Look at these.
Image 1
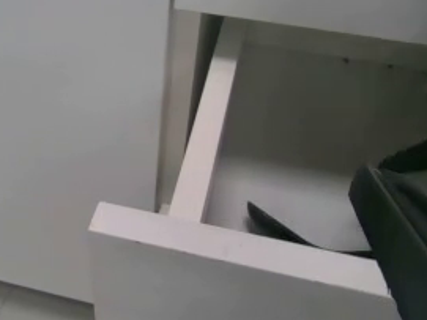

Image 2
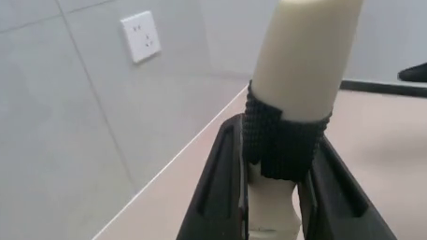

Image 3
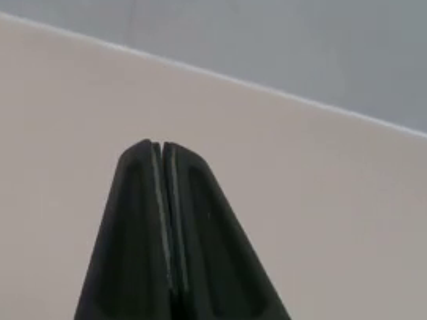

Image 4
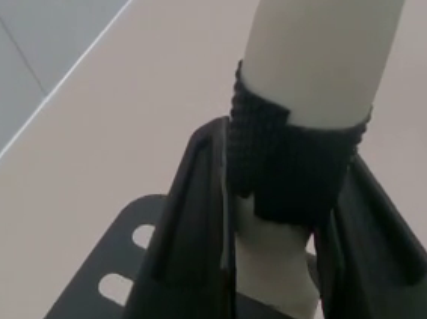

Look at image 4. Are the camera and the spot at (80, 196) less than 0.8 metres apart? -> Yes
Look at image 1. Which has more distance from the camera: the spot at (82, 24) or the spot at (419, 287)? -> The spot at (82, 24)
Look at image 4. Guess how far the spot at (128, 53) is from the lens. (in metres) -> 0.635 metres
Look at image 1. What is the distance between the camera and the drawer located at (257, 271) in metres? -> 0.212 metres
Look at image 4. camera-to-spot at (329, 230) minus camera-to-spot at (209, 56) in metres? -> -0.510 metres
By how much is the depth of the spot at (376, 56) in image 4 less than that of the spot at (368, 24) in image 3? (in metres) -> 0.534 metres
